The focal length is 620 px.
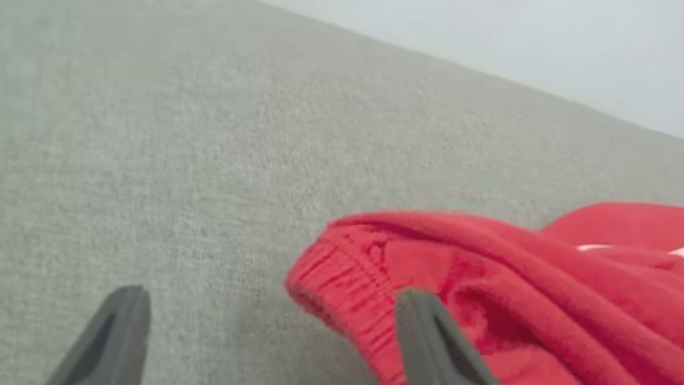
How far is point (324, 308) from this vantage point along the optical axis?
148 mm

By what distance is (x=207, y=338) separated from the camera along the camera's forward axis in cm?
16.5

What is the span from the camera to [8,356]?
134 millimetres

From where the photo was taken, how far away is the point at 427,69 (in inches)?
16.24

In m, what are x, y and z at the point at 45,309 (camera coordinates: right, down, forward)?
(-0.077, 0.030, 0.148)

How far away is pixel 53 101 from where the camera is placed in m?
0.208

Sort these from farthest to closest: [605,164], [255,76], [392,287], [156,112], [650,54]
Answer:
[650,54]
[605,164]
[255,76]
[156,112]
[392,287]

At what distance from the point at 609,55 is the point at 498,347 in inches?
24.61

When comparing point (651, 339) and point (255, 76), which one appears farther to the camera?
point (255, 76)

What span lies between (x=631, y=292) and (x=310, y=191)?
0.112 metres

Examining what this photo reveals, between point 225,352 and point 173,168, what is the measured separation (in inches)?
2.94

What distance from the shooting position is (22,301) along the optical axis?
14.6 centimetres

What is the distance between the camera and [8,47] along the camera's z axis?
0.719ft

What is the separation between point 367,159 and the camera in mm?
276

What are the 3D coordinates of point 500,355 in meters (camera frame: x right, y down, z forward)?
(0.039, 0.040, 0.154)

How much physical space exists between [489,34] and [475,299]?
538 mm

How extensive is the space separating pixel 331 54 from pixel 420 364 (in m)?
0.287

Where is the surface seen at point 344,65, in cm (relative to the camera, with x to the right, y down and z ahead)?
(0.0, -6.8, 35.1)

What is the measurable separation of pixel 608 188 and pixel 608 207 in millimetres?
60

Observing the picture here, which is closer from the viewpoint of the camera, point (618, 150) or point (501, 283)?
point (501, 283)

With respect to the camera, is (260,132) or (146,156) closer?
(146,156)

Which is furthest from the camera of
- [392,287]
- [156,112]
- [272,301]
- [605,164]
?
[605,164]

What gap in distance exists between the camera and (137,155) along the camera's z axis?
8.13 inches
